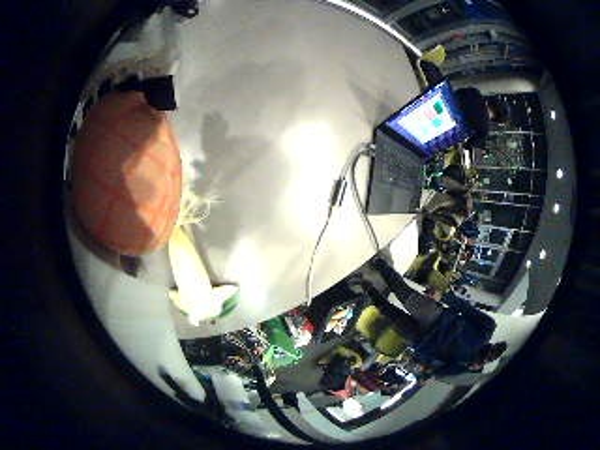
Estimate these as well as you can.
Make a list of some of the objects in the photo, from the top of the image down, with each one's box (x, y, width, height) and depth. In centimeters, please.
- black laptop: [366, 81, 106, 133]; 32.2 cm
- white cable: [306, 144, 60, 162]; 31.7 cm
- white cable: [349, 148, 32, 105]; 38.5 cm

